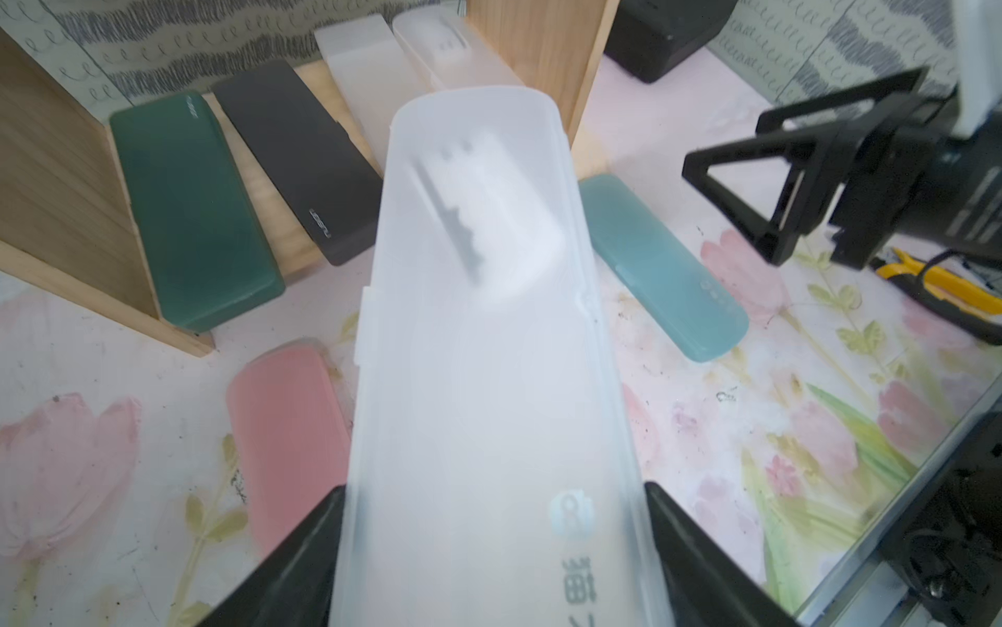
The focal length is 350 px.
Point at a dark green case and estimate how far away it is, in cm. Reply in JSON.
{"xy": [214, 268], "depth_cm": 24.1}
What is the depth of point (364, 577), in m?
0.08
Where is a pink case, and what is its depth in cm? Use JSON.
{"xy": [290, 429], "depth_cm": 27.3}
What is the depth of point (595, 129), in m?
0.45
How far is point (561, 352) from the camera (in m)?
0.10
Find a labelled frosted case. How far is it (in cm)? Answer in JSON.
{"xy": [454, 59], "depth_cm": 35.5}
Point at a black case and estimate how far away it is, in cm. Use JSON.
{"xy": [329, 184], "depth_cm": 27.4}
